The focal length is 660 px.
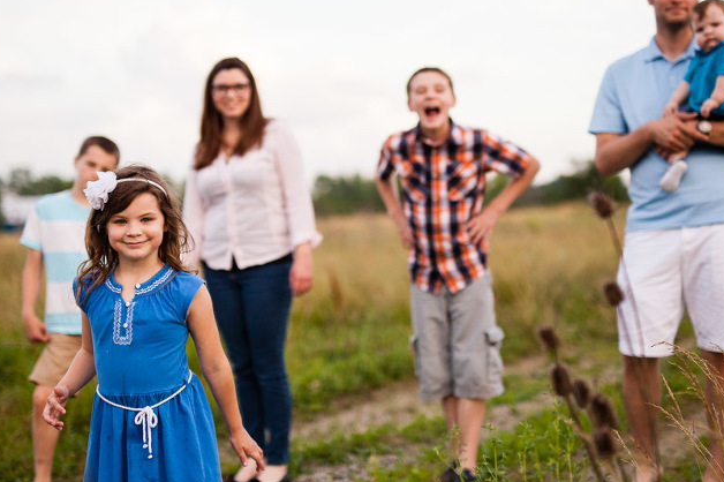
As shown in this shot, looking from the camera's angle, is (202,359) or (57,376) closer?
(202,359)

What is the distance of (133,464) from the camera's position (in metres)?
2.27

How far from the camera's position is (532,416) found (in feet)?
15.1

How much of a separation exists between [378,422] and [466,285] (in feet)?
6.69

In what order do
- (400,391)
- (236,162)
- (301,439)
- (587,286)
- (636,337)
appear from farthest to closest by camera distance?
(587,286) > (400,391) > (301,439) > (236,162) > (636,337)

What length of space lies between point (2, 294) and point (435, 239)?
5497 mm

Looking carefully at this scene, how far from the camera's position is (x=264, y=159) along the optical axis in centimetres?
369

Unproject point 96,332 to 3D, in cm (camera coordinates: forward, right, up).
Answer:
(237, -96, -33)

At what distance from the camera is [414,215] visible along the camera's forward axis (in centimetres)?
366

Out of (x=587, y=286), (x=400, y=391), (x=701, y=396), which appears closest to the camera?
(x=701, y=396)

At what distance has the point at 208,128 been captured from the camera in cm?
384

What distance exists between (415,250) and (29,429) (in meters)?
2.87

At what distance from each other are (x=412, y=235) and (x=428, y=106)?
72 centimetres

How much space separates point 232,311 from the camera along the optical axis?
3727 mm

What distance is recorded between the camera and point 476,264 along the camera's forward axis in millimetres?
3523

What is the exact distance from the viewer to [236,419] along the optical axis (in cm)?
240

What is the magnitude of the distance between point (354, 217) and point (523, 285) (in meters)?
7.22

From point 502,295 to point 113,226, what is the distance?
21.5 ft

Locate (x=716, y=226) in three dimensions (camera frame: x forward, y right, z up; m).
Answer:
(2.97, 1.58, 0.06)

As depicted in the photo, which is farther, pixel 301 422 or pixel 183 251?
pixel 301 422

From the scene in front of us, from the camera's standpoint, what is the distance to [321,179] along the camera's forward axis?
187 ft

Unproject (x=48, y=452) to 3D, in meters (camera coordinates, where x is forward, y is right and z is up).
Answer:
(3.46, -1.64, -1.11)

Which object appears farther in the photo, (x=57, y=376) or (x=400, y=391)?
(x=400, y=391)
